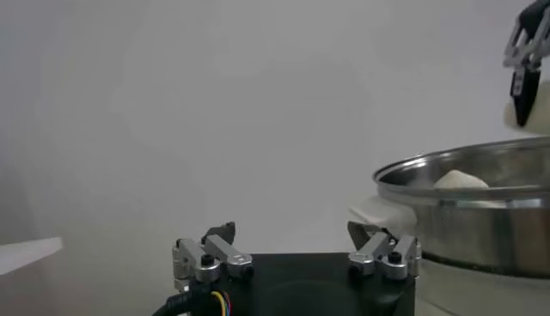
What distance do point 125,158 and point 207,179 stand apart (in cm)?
19.1

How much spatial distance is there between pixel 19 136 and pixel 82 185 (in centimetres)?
17.0

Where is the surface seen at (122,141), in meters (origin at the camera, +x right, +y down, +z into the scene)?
(-0.348, -0.044, 0.630)

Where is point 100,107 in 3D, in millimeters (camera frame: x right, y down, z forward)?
(-394, -117, 622)

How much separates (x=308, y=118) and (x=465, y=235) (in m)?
0.440

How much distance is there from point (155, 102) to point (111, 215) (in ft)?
0.915

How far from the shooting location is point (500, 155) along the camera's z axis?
44.2 centimetres

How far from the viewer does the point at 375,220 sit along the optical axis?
30.6 centimetres

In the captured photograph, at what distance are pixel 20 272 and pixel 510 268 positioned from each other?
2.959 feet

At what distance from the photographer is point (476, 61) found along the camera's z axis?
0.653 m

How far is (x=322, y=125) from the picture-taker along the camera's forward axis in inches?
25.59

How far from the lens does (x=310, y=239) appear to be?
2.192ft

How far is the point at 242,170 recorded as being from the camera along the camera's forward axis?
64.8cm

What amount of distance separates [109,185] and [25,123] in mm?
226

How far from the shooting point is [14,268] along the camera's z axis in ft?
1.308

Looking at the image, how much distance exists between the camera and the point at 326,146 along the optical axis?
0.654m

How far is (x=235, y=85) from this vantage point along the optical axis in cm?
63.3

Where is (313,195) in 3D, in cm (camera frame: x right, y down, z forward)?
(8.3, 8.1, 66.1)
